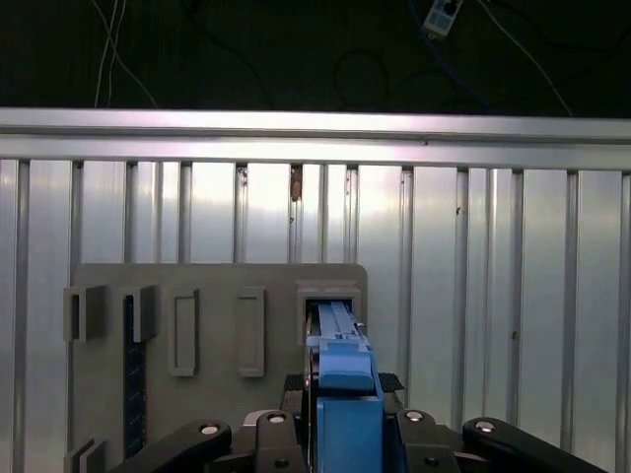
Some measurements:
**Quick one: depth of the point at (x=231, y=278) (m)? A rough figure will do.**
0.27 meters

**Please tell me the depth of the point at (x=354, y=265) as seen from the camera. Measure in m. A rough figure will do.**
0.28 meters

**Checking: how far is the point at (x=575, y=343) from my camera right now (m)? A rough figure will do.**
0.28 meters

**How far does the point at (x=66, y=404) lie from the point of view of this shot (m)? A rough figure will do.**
0.28 meters

